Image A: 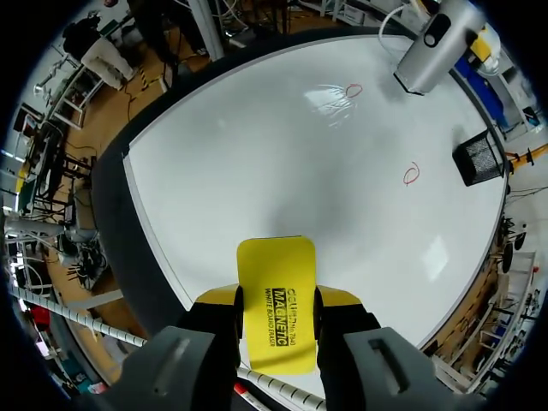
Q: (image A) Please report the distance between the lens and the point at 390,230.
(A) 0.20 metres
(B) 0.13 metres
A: A
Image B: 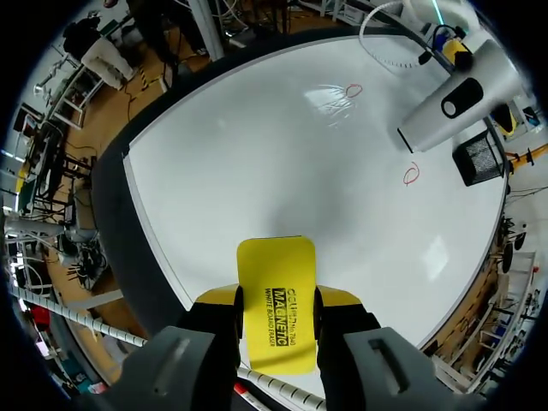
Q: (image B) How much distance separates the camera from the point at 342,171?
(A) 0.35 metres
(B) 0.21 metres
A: B
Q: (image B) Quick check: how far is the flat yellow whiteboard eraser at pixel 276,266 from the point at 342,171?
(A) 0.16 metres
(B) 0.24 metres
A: A
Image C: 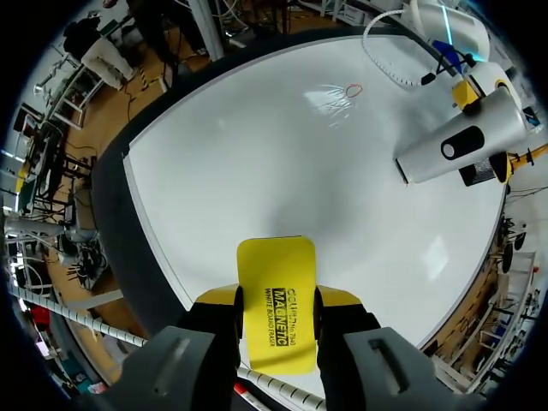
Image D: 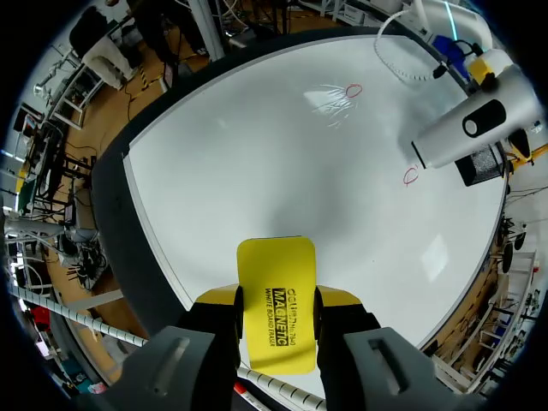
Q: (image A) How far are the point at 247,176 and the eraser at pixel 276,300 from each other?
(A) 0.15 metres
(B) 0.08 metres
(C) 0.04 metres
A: A
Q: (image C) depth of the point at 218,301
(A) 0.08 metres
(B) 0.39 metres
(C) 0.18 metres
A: A
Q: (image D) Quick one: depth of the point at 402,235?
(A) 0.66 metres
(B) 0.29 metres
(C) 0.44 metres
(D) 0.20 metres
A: D
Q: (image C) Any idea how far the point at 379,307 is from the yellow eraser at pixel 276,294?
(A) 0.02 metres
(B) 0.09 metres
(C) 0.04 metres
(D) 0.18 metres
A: D
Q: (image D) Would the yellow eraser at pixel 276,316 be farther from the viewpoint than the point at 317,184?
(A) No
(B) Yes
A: A
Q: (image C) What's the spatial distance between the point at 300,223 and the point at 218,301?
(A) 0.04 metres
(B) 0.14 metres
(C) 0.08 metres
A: B
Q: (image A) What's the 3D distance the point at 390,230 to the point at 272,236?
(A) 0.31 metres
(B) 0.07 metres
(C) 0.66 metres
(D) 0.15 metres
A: D
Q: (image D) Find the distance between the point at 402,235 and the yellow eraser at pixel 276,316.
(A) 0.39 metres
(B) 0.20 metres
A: B
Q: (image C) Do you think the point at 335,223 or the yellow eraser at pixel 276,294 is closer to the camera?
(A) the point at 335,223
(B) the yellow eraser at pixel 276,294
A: B
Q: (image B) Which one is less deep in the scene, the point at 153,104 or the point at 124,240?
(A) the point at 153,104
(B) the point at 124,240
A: B
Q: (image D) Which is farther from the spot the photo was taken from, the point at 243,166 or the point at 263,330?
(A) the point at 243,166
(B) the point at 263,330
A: A
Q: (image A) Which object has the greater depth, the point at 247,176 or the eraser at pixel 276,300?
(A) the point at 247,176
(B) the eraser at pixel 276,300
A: A
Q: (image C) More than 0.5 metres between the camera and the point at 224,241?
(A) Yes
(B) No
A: B
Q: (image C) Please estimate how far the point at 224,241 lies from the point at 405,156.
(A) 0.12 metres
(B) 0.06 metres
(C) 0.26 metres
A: C
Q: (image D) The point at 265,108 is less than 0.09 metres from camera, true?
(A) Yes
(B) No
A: B
